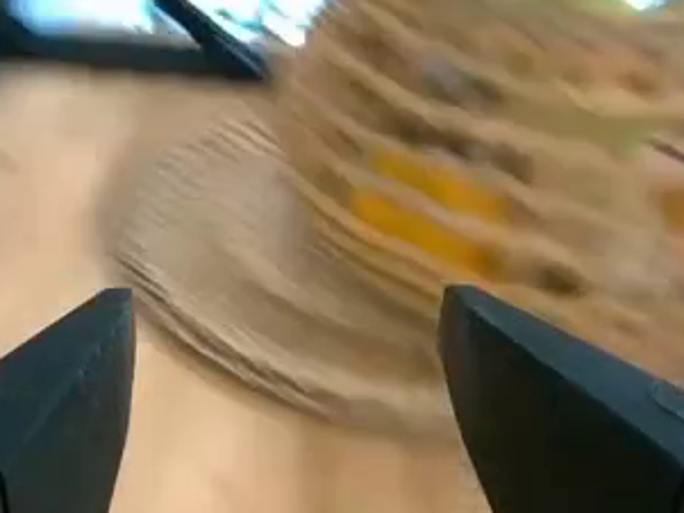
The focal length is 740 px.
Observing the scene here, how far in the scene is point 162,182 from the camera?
52.3 cm

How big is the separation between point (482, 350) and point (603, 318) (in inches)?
9.02

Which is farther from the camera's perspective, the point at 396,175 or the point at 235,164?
the point at 235,164

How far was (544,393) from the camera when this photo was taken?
0.276ft

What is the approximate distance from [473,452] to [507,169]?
0.20 m

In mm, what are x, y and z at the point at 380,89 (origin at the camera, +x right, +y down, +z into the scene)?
(15, -67, 298)

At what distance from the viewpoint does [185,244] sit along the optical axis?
0.45m

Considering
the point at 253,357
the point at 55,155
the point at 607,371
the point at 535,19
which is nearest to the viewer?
the point at 607,371

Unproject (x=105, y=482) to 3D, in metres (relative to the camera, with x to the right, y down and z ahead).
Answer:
(-0.029, 0.027, 0.088)

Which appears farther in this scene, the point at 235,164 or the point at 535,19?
the point at 235,164

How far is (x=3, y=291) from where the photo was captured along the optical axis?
1.268ft

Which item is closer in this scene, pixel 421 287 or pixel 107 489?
pixel 107 489

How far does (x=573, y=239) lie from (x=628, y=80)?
0.06 metres

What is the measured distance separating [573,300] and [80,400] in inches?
10.28

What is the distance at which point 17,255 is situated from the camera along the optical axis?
1.377 feet

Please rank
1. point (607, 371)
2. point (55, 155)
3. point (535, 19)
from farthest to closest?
point (55, 155)
point (535, 19)
point (607, 371)

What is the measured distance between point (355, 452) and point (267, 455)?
0.04 meters

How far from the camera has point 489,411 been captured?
9.7 cm

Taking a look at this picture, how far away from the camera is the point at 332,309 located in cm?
39.2

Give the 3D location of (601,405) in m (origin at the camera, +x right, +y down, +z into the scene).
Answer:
(0.024, 0.014, 0.075)

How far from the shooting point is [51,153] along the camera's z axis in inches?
21.68

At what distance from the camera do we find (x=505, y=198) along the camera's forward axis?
0.966 ft

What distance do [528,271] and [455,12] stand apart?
10.5 centimetres
